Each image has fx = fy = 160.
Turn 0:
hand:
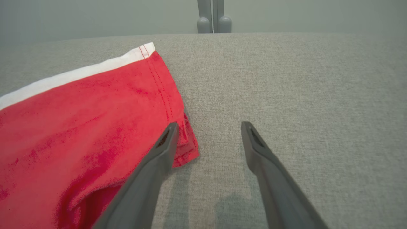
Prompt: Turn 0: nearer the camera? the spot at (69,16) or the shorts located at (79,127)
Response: shorts located at (79,127)

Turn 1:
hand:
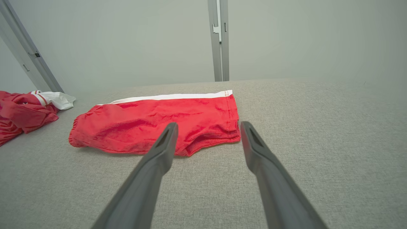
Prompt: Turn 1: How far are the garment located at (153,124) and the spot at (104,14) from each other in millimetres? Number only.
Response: 724

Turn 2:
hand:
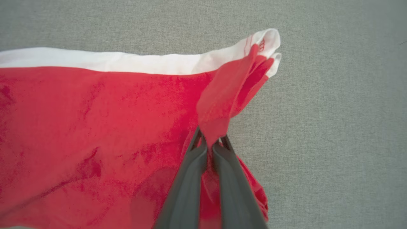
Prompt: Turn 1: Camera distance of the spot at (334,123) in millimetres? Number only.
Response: 275

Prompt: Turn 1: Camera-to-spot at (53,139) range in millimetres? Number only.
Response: 337

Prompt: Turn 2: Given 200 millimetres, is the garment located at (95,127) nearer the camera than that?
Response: Yes.

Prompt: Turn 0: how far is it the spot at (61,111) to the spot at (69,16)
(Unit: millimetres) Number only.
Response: 584

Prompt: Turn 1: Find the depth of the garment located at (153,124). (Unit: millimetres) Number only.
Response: 292

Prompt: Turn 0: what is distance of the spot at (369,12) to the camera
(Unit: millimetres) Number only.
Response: 398

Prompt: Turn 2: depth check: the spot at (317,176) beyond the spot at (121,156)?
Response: Yes.

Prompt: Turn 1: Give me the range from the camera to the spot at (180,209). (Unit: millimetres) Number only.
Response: 197

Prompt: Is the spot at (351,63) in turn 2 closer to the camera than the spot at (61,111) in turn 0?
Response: No.

